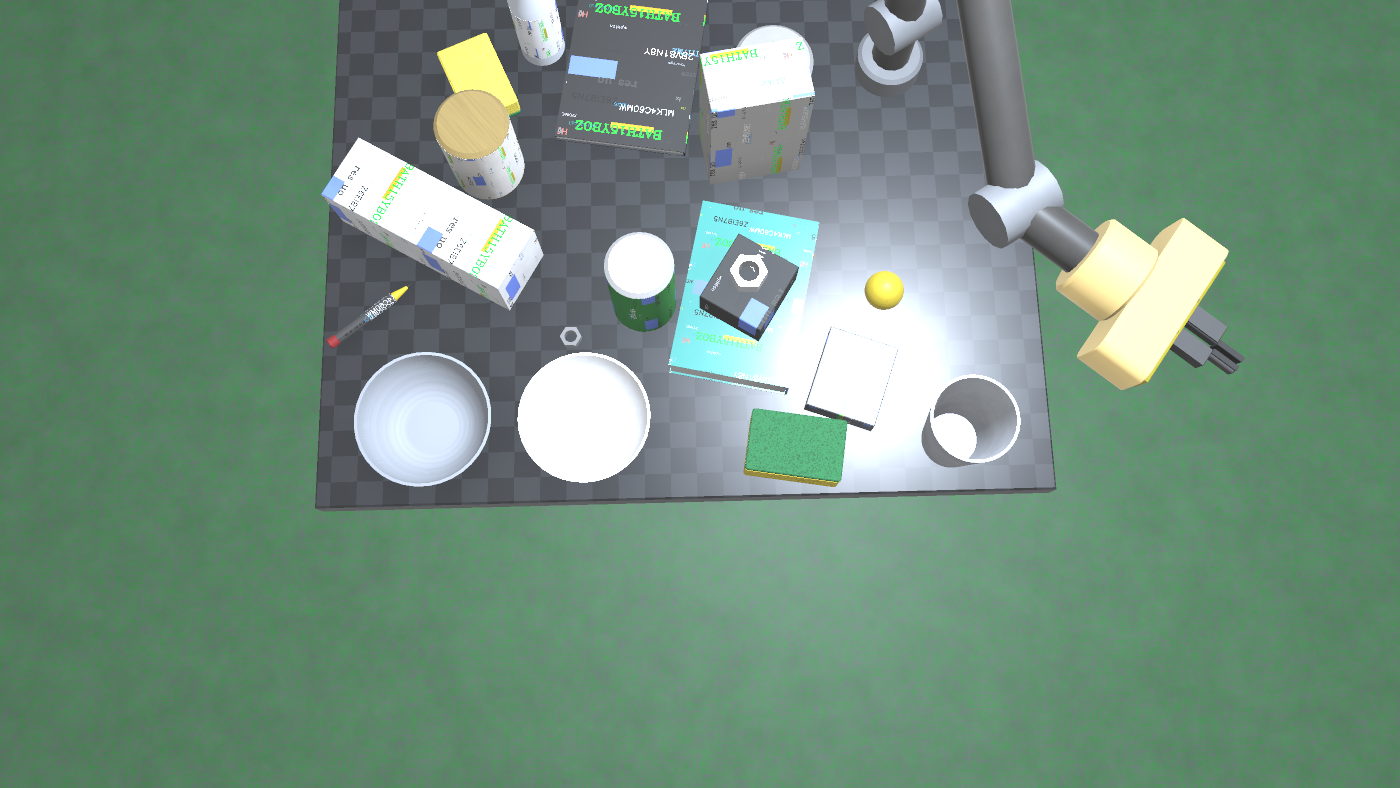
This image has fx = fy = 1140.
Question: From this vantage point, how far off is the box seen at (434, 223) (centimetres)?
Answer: 112.1 cm.

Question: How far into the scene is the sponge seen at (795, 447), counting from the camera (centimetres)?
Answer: 110.7 cm, roughly.

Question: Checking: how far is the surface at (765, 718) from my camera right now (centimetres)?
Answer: It's about 176.3 cm away.

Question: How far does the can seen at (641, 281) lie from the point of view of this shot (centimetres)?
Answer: Around 105.9 cm.

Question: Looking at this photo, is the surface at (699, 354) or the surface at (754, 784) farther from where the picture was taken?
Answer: It would be the surface at (754, 784).

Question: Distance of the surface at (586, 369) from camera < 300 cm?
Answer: Yes.

